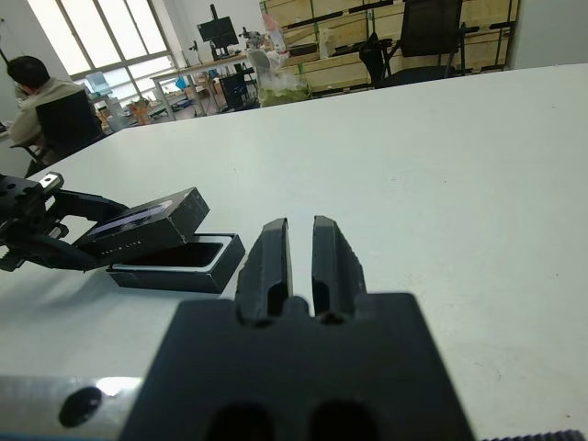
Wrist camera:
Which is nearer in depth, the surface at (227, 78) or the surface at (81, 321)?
The surface at (81, 321)

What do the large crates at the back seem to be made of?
They seem to be made of wood.

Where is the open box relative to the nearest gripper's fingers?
To the left of them

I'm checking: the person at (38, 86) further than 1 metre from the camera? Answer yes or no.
Yes

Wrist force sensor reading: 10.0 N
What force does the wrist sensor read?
The wrist sensor reads 10.0 N.

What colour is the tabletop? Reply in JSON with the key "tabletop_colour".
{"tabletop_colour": "white"}

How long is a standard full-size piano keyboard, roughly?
About 1.2 metres

